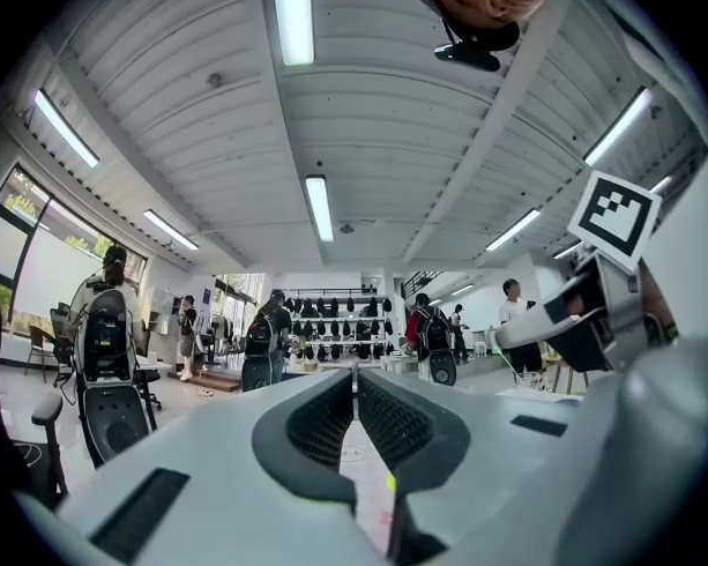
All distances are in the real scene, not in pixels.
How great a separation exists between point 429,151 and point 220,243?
3.73 metres

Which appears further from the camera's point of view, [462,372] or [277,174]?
[462,372]

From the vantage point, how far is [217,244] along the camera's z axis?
9.305 ft

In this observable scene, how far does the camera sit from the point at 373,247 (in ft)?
11.88

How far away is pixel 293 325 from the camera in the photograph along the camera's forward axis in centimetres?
302.1

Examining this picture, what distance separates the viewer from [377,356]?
2.91 m

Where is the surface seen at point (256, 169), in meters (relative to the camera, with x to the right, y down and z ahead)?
(-1.132, -1.335, 1.681)

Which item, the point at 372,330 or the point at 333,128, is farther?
the point at 372,330

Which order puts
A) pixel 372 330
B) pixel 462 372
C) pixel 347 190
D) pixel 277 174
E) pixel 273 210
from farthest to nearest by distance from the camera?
pixel 462 372 > pixel 372 330 > pixel 273 210 > pixel 347 190 > pixel 277 174

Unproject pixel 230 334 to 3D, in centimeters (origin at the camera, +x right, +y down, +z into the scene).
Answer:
(-429.1, 178.5, 520.6)

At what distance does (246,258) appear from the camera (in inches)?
148.22

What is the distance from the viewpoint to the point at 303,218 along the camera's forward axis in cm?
248.8

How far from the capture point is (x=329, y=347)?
117.30 inches

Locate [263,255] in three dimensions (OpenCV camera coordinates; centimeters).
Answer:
(-204.9, -62.2, 370.2)

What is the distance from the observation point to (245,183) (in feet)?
6.03

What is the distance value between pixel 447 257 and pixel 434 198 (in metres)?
2.24

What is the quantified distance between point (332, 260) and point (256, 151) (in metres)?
2.77

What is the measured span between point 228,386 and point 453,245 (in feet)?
17.75

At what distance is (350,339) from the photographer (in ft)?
9.96

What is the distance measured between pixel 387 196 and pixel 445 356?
85.06 inches

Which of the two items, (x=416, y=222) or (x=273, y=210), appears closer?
(x=273, y=210)

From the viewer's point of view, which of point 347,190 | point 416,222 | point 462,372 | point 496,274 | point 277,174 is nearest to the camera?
point 277,174

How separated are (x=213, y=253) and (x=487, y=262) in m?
7.06
